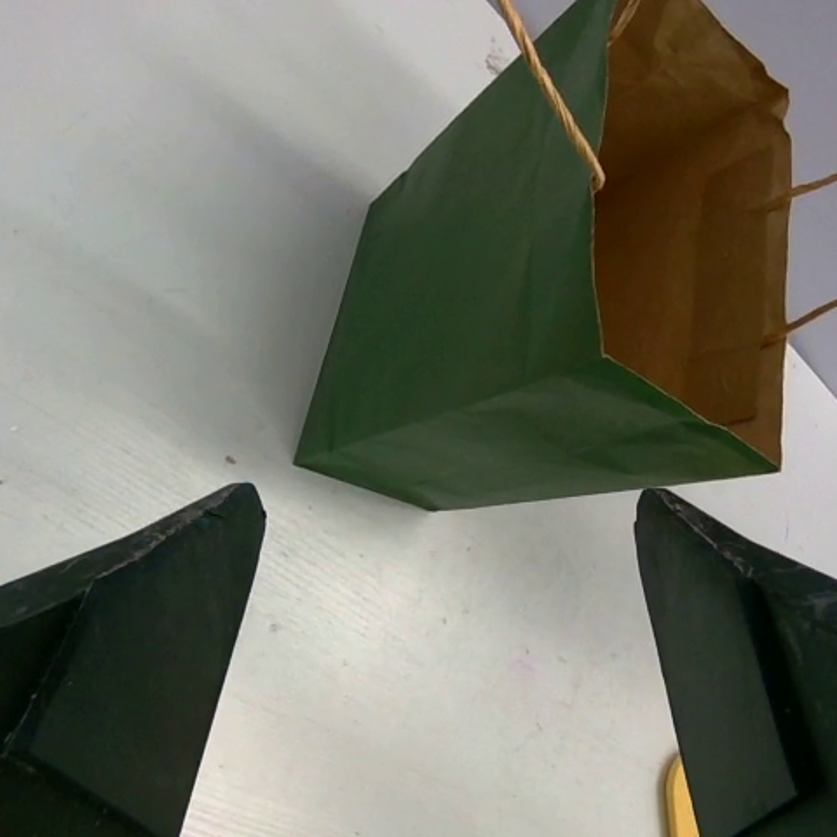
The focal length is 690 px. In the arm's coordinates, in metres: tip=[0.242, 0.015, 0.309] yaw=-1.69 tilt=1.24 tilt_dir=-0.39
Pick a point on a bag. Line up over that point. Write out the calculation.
Bag: pixel (464, 332)
Where the gripper would land: (134, 564)
Gap right in the picture ≈ 0.084 m
Gap up in the picture ≈ 0.096 m
Picture right, in the arm's axes = (cos(yaw), sin(yaw)) = (cos(-1.69), sin(-1.69)) = (-0.119, -0.993)
Picture up, in the arm's axes = (-sin(yaw), cos(yaw)) = (0.993, -0.119)
Move = gap right × picture right + gap up × picture up = 0.084 × (-0.119, -0.993) + 0.096 × (0.993, -0.119) = (0.085, -0.095) m
Target = tip + move = (0.242, 0.015) + (0.085, -0.095) = (0.327, -0.080) m
Length of the move = √(0.085² + (-0.095)²) = 0.127 m
Lined up to begin with (within 0.02 m)? 0.127 ≥ 0.02, so no
